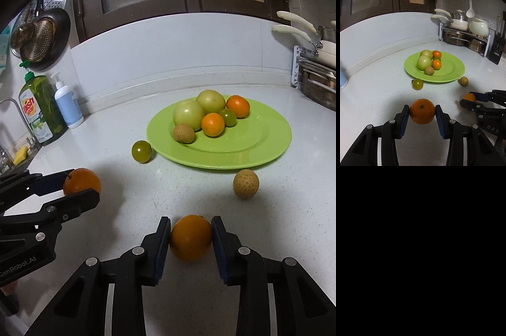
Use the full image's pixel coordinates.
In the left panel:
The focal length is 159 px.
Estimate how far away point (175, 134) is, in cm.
20.2
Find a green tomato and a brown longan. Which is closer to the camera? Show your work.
Green tomato: at (141, 151), depth: about 18.8 cm
Brown longan: at (246, 183), depth: about 13.6 cm
Comparison: 13.6 < 18.8
Closer: brown longan
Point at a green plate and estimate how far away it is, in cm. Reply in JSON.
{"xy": [260, 147], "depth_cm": 18.1}
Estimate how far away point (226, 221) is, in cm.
13.6
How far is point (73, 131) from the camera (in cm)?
34.7
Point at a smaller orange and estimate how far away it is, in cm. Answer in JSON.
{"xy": [191, 238], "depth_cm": 9.8}
